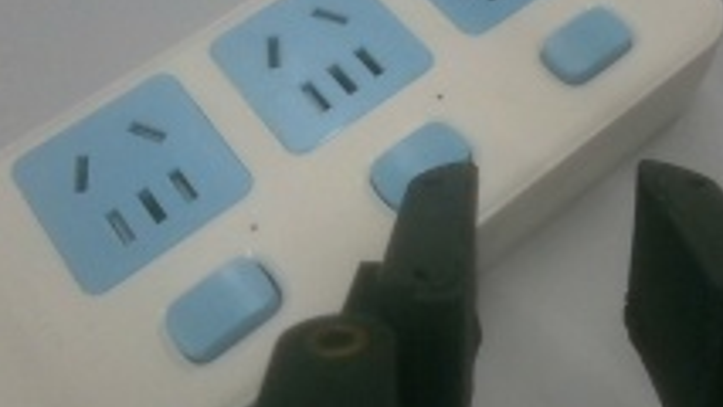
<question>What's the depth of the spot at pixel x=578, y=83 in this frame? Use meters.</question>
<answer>0.139 m.</answer>
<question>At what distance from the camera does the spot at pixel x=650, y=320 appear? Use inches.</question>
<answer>3.5 in.</answer>
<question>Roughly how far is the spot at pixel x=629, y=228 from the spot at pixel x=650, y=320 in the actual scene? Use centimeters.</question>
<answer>7.2 cm.</answer>
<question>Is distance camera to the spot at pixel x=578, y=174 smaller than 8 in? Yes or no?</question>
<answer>Yes.</answer>
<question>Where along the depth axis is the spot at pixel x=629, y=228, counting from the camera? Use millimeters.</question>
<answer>156 mm.</answer>
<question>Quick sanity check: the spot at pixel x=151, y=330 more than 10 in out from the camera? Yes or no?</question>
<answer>No.</answer>
